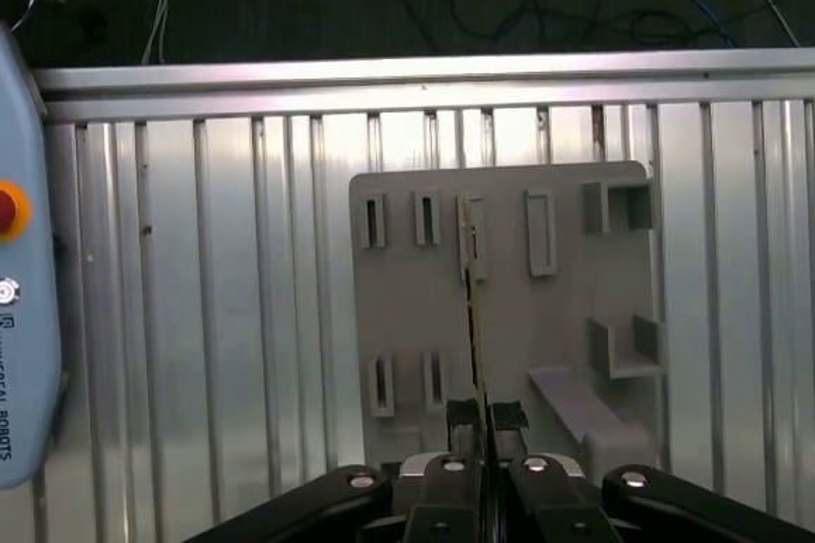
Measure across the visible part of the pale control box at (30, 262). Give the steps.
Physical size ≈ 25.4 cm
Opposite edges: (30, 73), (30, 478)
Size in pixels = 478 - 73 = 405 px
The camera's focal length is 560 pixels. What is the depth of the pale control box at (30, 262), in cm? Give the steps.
Distance from the camera = focal length · physical size / size in pixels = 560 · 25.4 / 405 = 35.1 cm
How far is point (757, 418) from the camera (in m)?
0.404
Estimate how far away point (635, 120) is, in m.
0.400
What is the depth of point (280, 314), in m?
0.387
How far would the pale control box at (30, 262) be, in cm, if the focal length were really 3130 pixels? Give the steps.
Distance from the camera = focal length · physical size / size in pixels = 3130 · 25.4 / 405 = 196.3 cm
